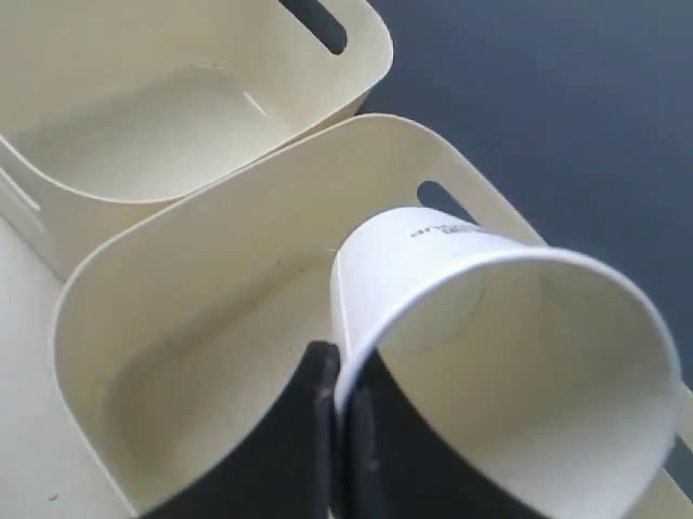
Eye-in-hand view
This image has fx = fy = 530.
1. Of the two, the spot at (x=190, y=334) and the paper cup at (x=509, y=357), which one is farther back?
As for the spot at (x=190, y=334) and the paper cup at (x=509, y=357), the farther away is the spot at (x=190, y=334).
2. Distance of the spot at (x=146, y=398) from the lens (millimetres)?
The z-distance from the camera to the spot at (x=146, y=398) is 324 mm.
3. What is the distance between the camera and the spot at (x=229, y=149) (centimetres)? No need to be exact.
The spot at (x=229, y=149) is at a depth of 43 cm.
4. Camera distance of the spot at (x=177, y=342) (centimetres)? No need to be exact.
Along the camera's viewing axis, the spot at (x=177, y=342) is 34 cm out.
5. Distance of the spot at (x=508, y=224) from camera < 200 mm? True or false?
False.
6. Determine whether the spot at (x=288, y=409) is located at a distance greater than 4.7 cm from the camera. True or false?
True.
